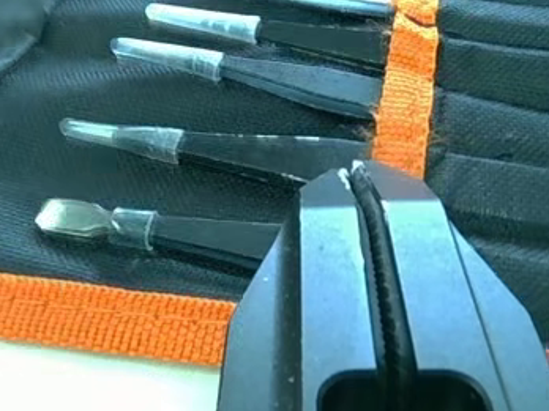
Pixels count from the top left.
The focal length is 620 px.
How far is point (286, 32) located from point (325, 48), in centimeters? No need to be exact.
roughly 1 cm

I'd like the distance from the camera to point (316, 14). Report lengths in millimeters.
roughly 140 mm

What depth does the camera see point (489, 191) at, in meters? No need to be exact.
roughly 0.11 m

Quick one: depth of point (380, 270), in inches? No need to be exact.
roughly 3 in

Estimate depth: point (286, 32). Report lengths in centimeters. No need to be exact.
roughly 13 cm

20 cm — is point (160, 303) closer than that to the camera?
yes

